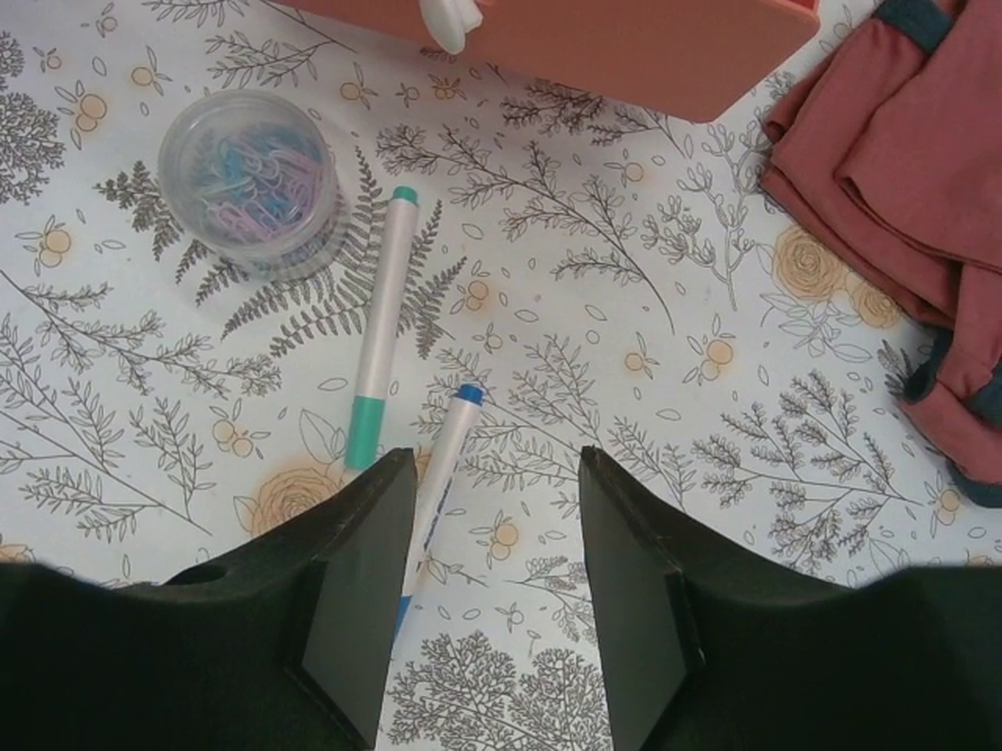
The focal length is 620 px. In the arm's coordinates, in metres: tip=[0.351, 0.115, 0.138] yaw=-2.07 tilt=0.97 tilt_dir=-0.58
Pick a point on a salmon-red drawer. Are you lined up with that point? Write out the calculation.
Salmon-red drawer: at (683, 58)
Going straight down, the gripper lands at: (464, 451)
Error right in the picture ≈ 0.058 m
Error up in the picture ≈ 0.119 m
Picture right, in the arm's axes = (cos(yaw), sin(yaw)) = (cos(-2.07), sin(-2.07)) = (-0.479, -0.878)
Picture up, in the arm's axes = (-sin(yaw), cos(yaw)) = (0.878, -0.479)
Move = error right × picture right + error up × picture up = 0.058 × (-0.479, -0.878) + 0.119 × (0.878, -0.479) = (0.077, -0.108) m
Goal = tip + move = (0.351, 0.115) + (0.077, -0.108) = (0.428, 0.007) m
Length of the move = √(0.077² + (-0.108)²) = 0.133 m
Lined up (within 0.02 m)? 0.133 ≥ 0.02, so no
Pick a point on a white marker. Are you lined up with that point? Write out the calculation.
White marker: at (464, 410)
Going straight down, the gripper lands at: (464, 451)
Error right in the picture ≈ 0.000 m
Error up in the picture ≈ 0.017 m
Picture right, in the arm's axes = (cos(yaw), sin(yaw)) = (cos(-2.07), sin(-2.07)) = (-0.479, -0.878)
Picture up, in the arm's axes = (-sin(yaw), cos(yaw)) = (0.878, -0.479)
Move = error right × picture right + error up × picture up = 0.000 × (-0.479, -0.878) + 0.017 × (0.878, -0.479) = (0.015, -0.008) m
Goal = tip + move = (0.351, 0.115) + (0.015, -0.008) = (0.366, 0.107) m
Length of the move = √(0.015² + (-0.008)²) = 0.017 m
Lined up (within 0.02 m)? 0.017 < 0.02, so yes
